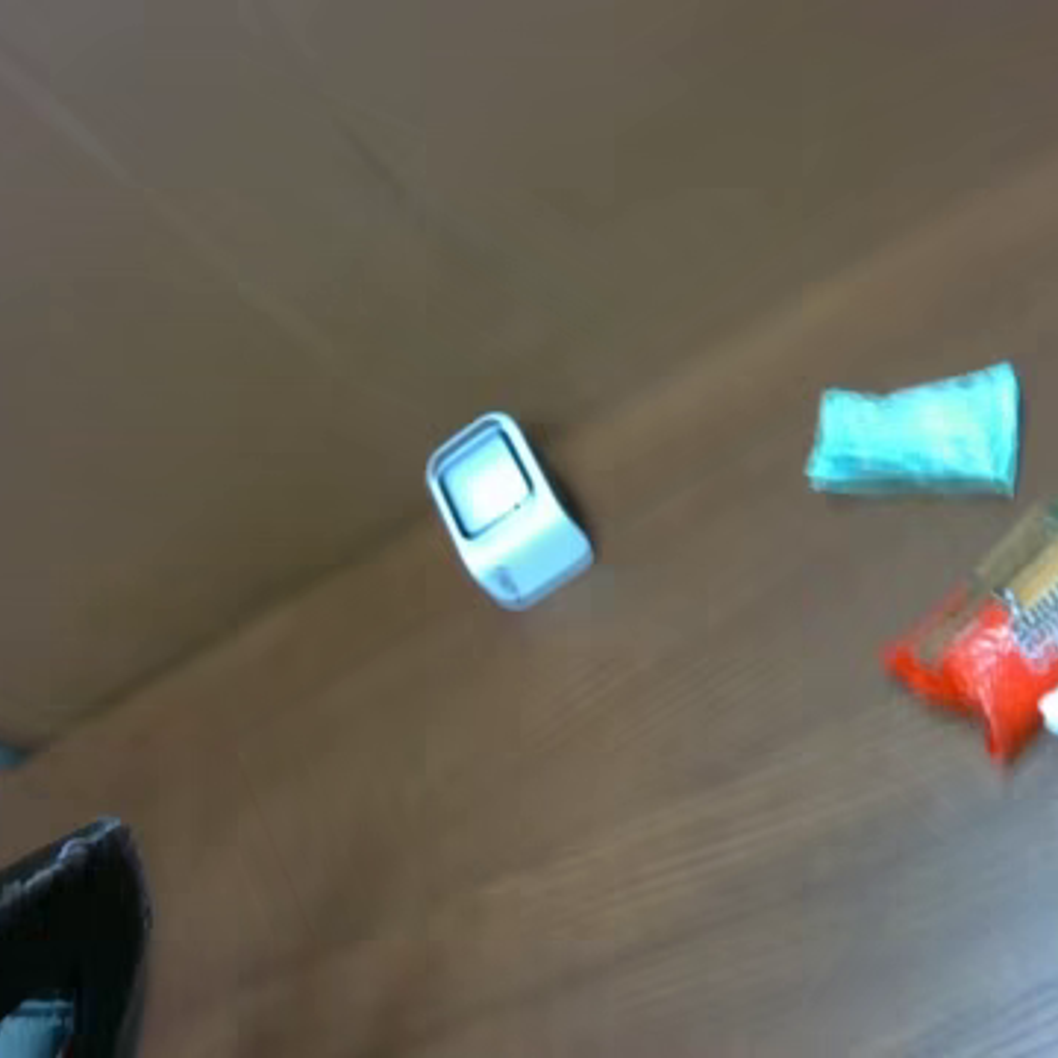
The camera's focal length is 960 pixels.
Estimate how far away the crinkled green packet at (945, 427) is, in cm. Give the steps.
Real size ≈ 12.4 cm
Opposite edges: (822, 426), (1016, 429)
Size in pixels = sqrt((1016 - 822)^2 + (429 - 426)^2) = 194 px
Depth = focal length * real size / size in pixels = 960 * 12.4 / 194 = 61.4 cm
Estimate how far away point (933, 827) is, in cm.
51.2
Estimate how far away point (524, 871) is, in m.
0.639
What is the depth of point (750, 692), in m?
0.618
